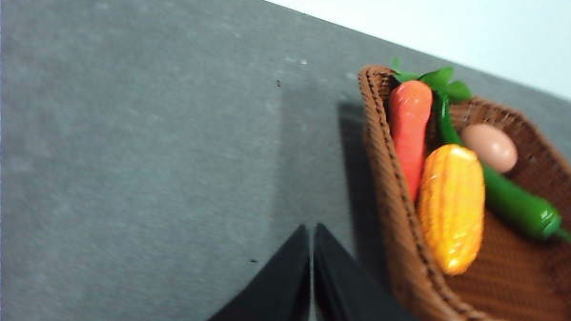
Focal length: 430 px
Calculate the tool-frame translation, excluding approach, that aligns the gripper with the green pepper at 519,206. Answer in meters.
Right by 0.171 meters, then down by 0.114 meters.
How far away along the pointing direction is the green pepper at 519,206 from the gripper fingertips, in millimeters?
About 213 millimeters.
